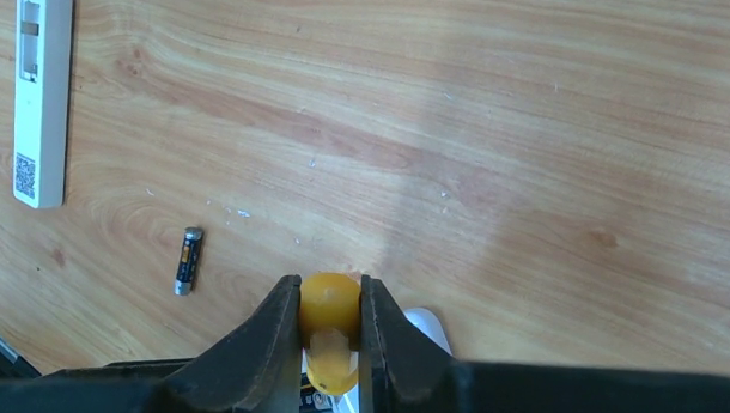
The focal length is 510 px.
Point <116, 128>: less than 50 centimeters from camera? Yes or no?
Yes.
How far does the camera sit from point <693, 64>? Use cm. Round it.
The range from the camera to point <693, 64> is 18 centimeters.
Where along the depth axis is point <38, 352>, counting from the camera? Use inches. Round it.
The range from the camera to point <38, 352> is 16 inches.
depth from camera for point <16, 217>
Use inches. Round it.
The z-distance from the camera to point <16, 217> is 16 inches.
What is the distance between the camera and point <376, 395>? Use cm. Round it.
The depth of point <376, 395> is 6 centimeters.
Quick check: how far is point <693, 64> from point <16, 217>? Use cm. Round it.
Measured point to point, point <693, 64> and point <16, 217> are 46 centimeters apart.
